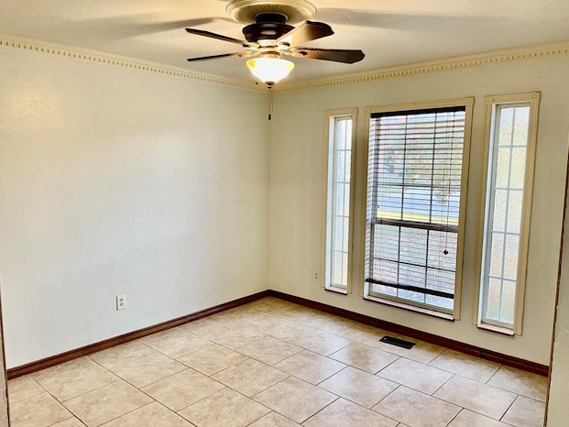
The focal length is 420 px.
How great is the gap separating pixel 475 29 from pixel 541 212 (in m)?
1.41

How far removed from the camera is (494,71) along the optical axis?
3287mm

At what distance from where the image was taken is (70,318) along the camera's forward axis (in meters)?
3.35

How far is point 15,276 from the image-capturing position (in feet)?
10.0

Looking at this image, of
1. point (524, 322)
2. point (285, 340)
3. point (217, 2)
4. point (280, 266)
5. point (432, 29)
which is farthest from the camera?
point (280, 266)

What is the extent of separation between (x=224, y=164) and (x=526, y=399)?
3259 mm

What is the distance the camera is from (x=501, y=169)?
133 inches

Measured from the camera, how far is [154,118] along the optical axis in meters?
3.77

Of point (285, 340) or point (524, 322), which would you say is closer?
point (524, 322)

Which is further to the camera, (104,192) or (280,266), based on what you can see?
(280,266)

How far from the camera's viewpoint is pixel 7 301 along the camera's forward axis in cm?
302

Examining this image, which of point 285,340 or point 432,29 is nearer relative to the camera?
point 432,29

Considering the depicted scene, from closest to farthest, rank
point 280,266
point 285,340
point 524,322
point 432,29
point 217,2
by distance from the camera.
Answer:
point 217,2 → point 432,29 → point 524,322 → point 285,340 → point 280,266

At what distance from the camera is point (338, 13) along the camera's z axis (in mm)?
2418

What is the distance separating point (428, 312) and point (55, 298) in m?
3.11

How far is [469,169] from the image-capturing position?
3453 mm

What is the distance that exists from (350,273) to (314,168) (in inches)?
45.9

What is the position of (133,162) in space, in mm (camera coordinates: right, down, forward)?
(-1304, -439, 3657)

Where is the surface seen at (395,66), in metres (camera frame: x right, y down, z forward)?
(0.98, -1.30, 3.74)

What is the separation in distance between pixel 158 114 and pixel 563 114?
3.20 metres

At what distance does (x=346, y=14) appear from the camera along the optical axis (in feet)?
7.96

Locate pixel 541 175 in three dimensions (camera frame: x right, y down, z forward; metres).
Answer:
(1.88, -0.28, 3.10)

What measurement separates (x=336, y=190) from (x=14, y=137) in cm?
287
